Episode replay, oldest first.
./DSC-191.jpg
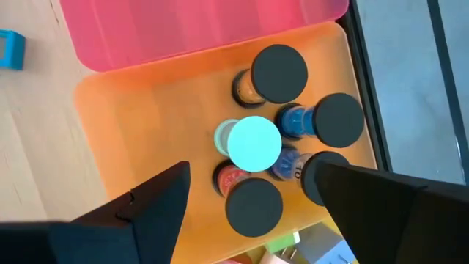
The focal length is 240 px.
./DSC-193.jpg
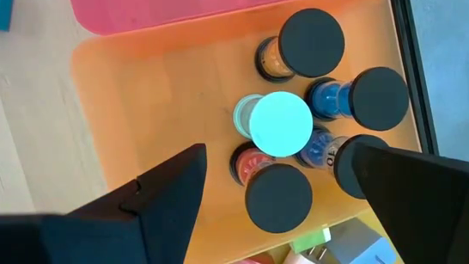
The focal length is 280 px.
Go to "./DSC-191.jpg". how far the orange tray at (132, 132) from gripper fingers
19.7 cm

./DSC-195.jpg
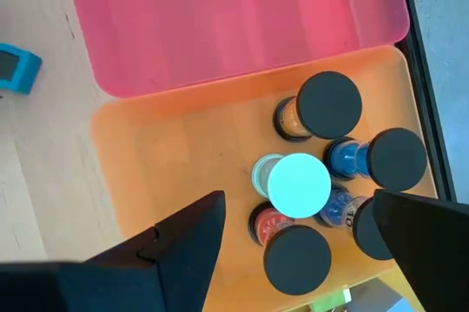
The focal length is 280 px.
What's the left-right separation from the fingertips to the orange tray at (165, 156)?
left by 11.6 cm

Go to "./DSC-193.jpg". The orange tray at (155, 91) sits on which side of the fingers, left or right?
left

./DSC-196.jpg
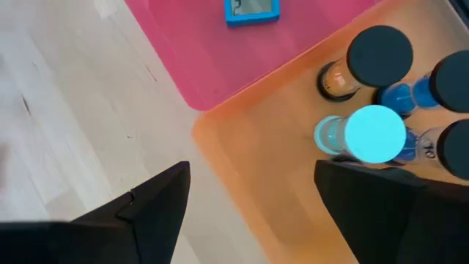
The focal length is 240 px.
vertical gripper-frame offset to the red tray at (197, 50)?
up by 4.6 cm

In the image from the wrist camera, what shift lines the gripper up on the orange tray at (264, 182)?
right by 2.6 cm, then down by 10.0 cm

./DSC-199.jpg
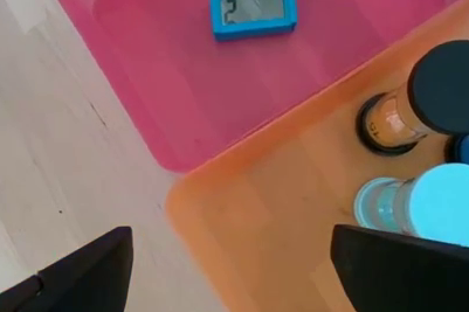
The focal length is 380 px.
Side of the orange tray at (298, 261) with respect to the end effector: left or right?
right

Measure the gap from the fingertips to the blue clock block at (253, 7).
23.0 cm

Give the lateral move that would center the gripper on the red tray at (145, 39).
left by 5.6 cm

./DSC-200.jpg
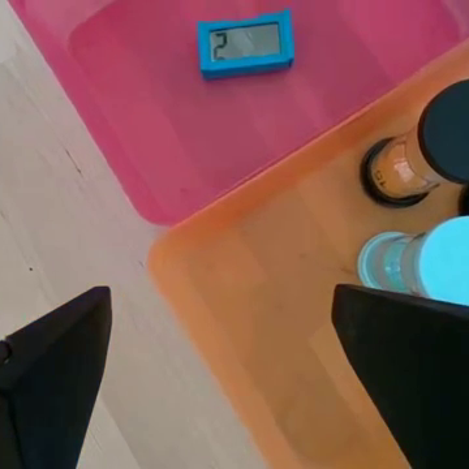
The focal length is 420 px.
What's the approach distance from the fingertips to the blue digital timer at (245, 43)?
21.5 cm

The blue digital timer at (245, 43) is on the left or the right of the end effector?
right

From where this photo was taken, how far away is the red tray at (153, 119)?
30.2 cm

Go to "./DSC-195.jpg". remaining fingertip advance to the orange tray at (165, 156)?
15.3 cm

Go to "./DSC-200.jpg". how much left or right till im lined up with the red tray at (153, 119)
left by 3.6 cm

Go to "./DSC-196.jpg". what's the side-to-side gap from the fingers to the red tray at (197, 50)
left by 5.4 cm

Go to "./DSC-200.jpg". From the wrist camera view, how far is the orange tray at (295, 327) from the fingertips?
18.8 cm

